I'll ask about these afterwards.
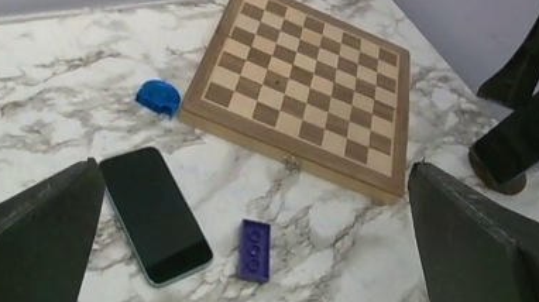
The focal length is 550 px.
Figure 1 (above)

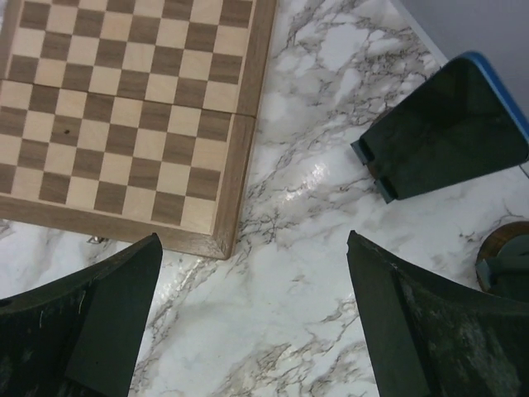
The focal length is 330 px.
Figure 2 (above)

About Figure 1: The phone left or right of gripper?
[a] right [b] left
b
